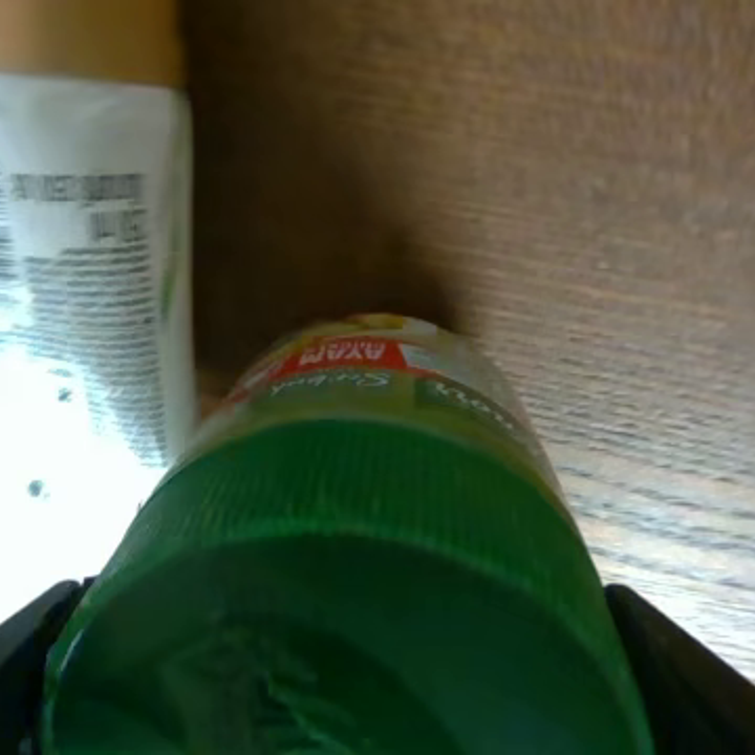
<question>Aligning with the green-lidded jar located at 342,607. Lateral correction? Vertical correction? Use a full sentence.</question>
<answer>In the wrist camera view, aligning the jaws with the green-lidded jar located at 342,607 takes a move of 2 millimetres right and 23 millimetres up.</answer>
